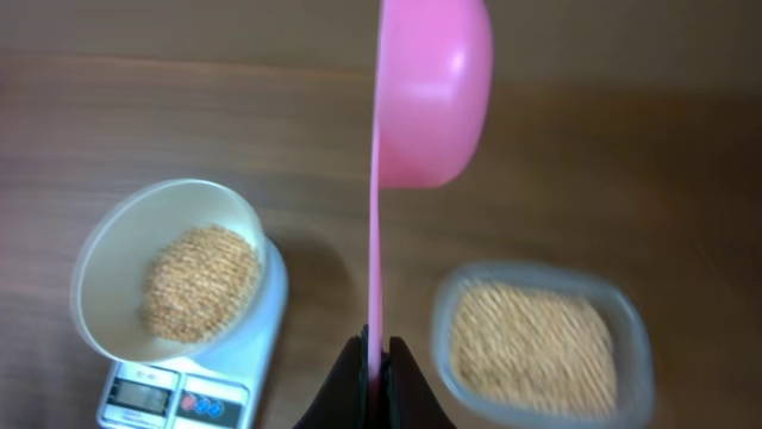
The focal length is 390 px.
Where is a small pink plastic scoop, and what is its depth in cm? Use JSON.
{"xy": [435, 31], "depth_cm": 10.8}
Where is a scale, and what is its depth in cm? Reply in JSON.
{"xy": [197, 392], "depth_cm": 36.5}
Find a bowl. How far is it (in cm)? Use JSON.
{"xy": [525, 274], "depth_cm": 33.3}
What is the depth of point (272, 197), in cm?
47.1
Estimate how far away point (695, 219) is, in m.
0.41
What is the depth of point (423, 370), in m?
0.37
